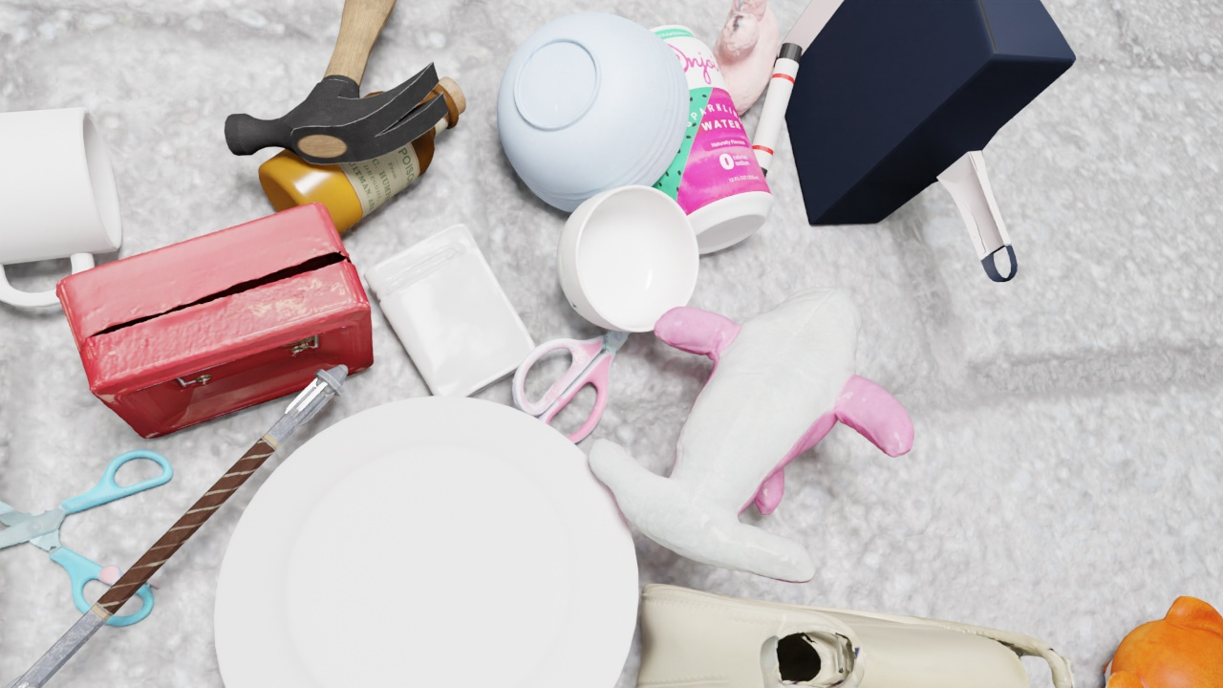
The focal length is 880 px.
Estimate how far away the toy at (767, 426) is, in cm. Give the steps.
Edge pixels: (589, 448), (911, 446)
Real size ≈ 22.2 cm
Apparent size = √((911 - 589)² + (448 - 446)²) = 322 px
Depth = focal length · real size / apparent size = 880 · 22.2 / 322 = 60.7 cm
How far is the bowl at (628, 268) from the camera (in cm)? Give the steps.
Edge pixels: (628, 186), (628, 333)
Real size ≈ 10.6 cm
Apparent size = 333 - 186 = 147 px
Depth = focal length · real size / apparent size = 880 · 10.6 / 147 = 63.5 cm
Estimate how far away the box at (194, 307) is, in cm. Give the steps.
Edge pixels: (83, 366), (359, 275)
Real size ≈ 17.7 cm
Apparent size = √((359 - 83)² + (366 - 275)²) = 291 px
Depth = focal length · real size / apparent size = 880 · 17.7 / 291 = 53.5 cm
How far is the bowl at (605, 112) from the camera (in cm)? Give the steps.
Edge pixels: (575, 13), (575, 209)
Real size ≈ 14.3 cm
Apparent size = 209 - 13 = 196 px
Depth = focal length · real size / apparent size = 880 · 14.3 / 196 = 64.2 cm
